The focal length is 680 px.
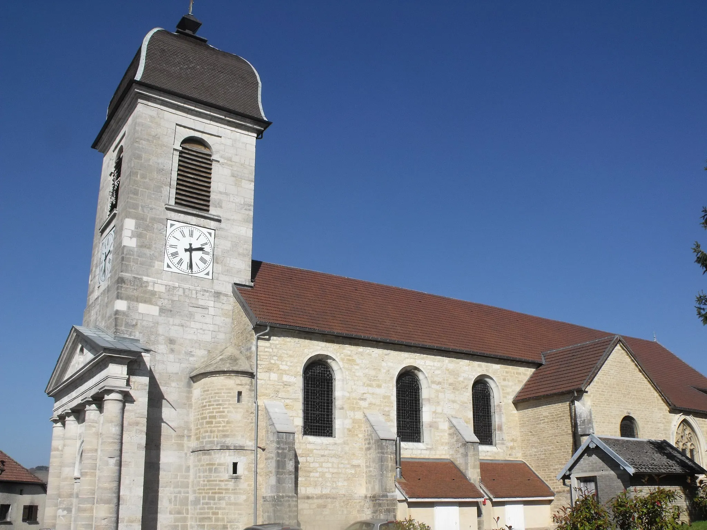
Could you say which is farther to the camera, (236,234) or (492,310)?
(492,310)

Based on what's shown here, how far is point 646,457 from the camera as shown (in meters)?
16.9

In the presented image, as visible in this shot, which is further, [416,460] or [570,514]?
[416,460]

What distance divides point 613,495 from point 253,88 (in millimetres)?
17276

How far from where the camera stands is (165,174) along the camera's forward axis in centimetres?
2142

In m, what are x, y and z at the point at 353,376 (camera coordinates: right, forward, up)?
(0.01, 20.98, -3.44)

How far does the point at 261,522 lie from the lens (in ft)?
58.0

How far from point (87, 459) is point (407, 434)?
31.8 feet

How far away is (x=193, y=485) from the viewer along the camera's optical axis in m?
18.5

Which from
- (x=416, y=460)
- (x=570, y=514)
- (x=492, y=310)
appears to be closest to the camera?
(x=570, y=514)

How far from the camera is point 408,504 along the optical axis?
19.3 m

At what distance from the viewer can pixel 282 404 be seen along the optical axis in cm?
1928

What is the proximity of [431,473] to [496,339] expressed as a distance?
689cm

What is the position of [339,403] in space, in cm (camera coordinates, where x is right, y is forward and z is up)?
(-43, 2053, -417)

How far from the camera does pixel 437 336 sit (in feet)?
78.0

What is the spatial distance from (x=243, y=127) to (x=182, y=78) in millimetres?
2521

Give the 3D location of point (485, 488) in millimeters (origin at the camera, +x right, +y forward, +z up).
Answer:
(4114, 21297, -6972)

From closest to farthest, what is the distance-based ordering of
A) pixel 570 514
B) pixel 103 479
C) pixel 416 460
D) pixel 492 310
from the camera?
pixel 570 514
pixel 103 479
pixel 416 460
pixel 492 310

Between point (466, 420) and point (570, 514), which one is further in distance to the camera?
point (466, 420)

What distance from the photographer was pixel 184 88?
882 inches

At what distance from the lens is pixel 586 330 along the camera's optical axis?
3141 cm

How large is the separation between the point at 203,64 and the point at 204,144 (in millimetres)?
2968

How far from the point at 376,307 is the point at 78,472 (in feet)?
35.6
